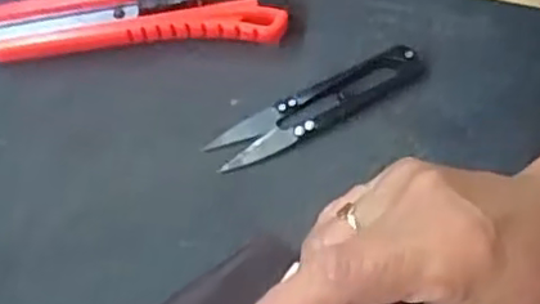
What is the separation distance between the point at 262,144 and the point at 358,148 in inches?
1.60

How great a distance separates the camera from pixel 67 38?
1.129 feet

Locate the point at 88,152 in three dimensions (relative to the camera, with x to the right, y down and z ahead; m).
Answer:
(-0.075, 0.000, 0.332)

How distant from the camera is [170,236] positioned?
31.4 cm

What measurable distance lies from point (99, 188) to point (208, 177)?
44 millimetres

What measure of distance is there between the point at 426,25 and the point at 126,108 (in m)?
0.144

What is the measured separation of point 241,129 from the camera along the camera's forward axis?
0.337m

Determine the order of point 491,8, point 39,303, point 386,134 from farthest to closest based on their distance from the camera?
point 491,8, point 386,134, point 39,303

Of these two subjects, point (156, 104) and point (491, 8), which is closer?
point (156, 104)

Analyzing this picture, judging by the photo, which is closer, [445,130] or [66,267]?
[66,267]

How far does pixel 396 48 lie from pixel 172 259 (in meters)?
0.136

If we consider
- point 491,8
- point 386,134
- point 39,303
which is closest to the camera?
point 39,303

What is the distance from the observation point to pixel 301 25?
1.205 feet

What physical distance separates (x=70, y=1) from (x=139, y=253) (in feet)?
0.390

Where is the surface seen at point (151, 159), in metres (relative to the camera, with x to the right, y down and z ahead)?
(-0.049, 0.003, 0.330)

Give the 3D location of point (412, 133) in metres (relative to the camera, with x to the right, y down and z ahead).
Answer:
(0.062, -0.008, 0.341)

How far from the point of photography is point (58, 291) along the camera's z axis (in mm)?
301

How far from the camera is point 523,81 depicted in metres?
0.356

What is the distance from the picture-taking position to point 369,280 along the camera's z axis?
0.750 ft

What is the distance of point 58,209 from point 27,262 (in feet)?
0.079

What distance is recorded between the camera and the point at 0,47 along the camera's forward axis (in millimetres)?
340

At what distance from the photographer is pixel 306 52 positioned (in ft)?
1.182

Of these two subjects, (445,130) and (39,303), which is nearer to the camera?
(39,303)
